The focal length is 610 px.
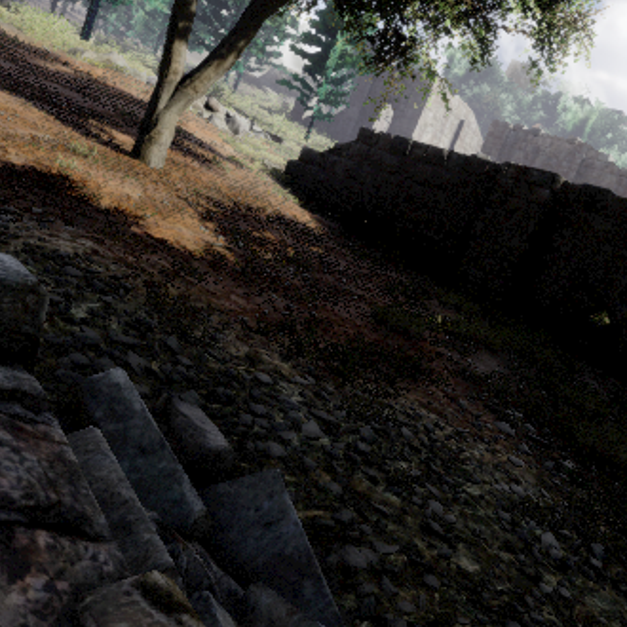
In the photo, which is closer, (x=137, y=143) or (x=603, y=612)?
(x=603, y=612)

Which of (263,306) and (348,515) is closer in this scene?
(348,515)

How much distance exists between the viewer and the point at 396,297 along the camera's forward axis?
32.9 feet

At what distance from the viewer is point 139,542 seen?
186cm

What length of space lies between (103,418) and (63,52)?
724 inches

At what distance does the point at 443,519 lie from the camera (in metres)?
4.16

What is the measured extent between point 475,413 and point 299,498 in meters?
3.18

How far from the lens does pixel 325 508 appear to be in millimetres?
3857

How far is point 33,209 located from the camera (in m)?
6.67

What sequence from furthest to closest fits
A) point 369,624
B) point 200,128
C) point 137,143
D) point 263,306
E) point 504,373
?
point 200,128 → point 137,143 → point 504,373 → point 263,306 → point 369,624

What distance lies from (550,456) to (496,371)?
6.44 feet

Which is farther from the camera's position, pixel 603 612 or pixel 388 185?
pixel 388 185

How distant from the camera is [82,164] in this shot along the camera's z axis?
895cm

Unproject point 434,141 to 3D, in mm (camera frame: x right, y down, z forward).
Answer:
(8369, -11500, 41177)

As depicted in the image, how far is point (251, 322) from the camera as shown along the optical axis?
21.4 ft

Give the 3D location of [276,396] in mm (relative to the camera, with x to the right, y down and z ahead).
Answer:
(-282, 707, 5127)

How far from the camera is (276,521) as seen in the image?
10.3 ft

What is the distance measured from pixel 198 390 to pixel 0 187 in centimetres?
377

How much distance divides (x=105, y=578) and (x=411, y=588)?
249 cm

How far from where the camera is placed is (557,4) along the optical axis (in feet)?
39.0

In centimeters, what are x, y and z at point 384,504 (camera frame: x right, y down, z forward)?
(51, 133, 412)

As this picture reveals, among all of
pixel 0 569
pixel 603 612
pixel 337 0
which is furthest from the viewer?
pixel 337 0

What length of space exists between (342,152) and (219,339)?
11.8 m
